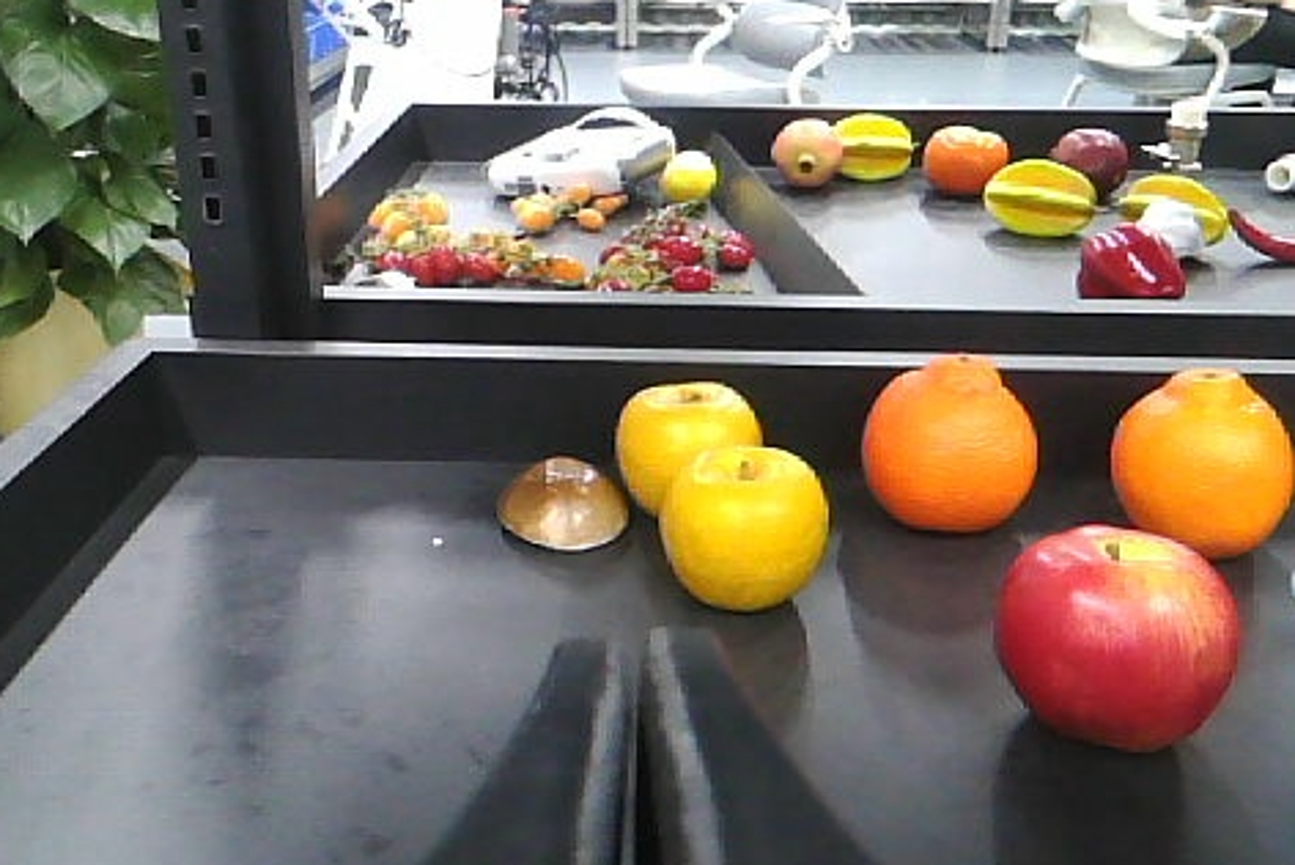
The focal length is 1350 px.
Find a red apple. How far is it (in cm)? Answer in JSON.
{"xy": [1115, 616], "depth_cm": 53.8}
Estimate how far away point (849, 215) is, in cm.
139.1
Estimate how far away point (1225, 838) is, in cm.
52.1
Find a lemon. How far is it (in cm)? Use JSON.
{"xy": [687, 177], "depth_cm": 139.3}
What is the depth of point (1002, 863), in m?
0.507
